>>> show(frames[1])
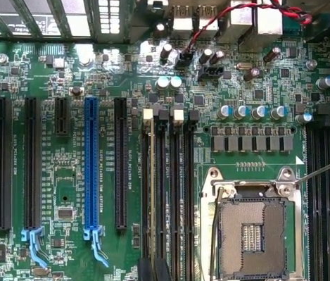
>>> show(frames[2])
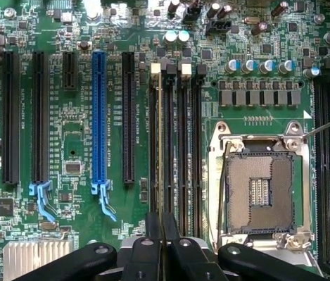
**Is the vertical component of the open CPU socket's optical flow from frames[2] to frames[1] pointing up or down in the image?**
Down

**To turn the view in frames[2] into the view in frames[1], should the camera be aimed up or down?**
Up

